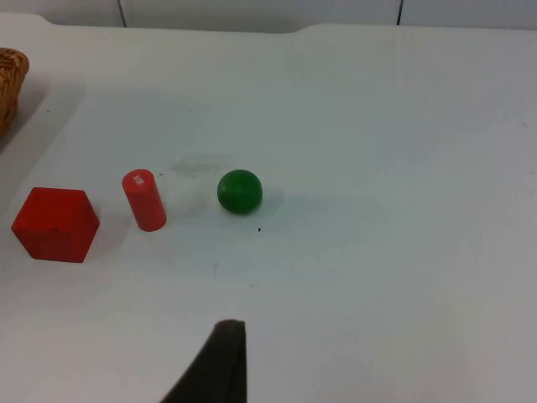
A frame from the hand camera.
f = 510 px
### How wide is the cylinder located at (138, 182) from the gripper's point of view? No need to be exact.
28 mm.

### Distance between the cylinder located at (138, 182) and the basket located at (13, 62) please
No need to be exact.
231 mm.

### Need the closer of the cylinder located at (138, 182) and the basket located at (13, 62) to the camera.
The cylinder.

